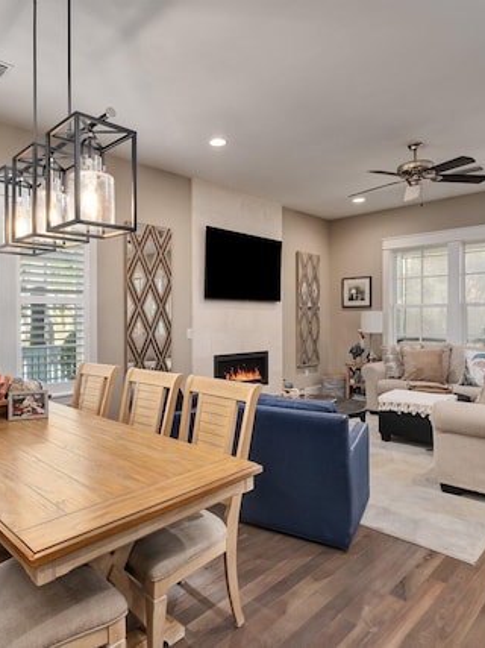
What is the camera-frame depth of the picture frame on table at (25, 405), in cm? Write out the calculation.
Edge pixels: (7, 405), (48, 405)
Physical size across the line of sight ≈ 21.5 cm
Size in pixels = 48 - 7 = 41 px
Focal length ≈ 440 px
Depth = focal length × physical size / size in pixels = 440 × 21.5 / 41 = 230.7 cm
